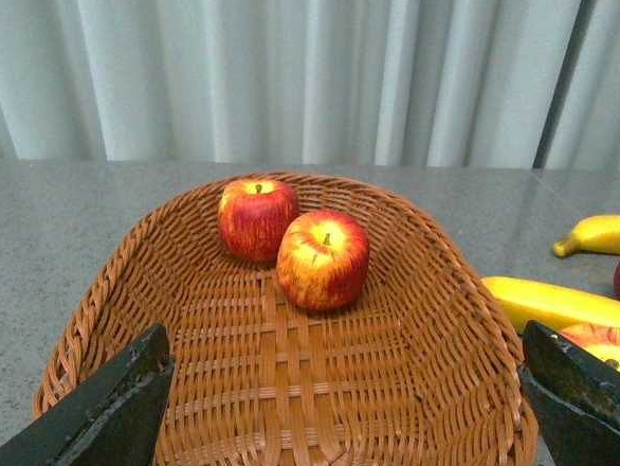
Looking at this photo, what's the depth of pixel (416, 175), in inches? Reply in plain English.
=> Along the camera's viewing axis, pixel (416, 175) is 24in out.
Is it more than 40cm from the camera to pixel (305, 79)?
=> Yep.
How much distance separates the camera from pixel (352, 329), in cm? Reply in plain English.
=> From the viewpoint of this photo, pixel (352, 329) is 30cm away.
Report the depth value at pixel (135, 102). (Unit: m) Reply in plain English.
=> Pixel (135, 102) appears at a camera distance of 0.60m.
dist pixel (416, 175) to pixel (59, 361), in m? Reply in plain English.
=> In the real scene, pixel (416, 175) and pixel (59, 361) are separated by 0.52m, point to point.
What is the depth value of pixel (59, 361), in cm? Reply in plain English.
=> From where the picture was taken, pixel (59, 361) is about 20cm away.
